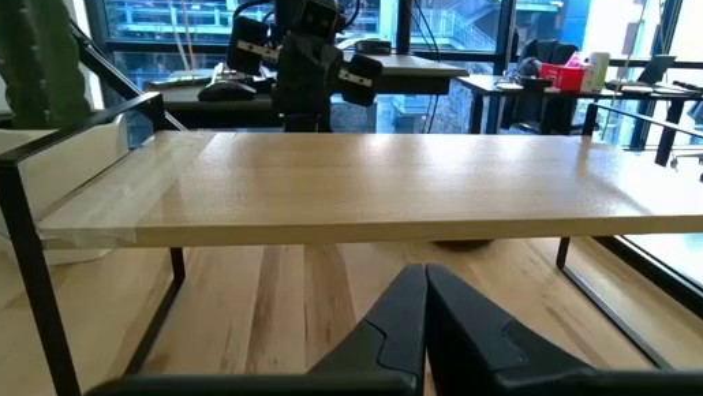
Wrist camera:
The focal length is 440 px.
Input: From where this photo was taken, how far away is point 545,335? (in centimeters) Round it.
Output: approximately 36 cm
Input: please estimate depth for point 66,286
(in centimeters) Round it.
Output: approximately 42 cm
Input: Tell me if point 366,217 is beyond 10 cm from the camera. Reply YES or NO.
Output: YES
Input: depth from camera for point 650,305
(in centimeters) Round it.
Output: approximately 40 cm
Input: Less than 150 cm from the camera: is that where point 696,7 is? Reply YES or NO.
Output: NO
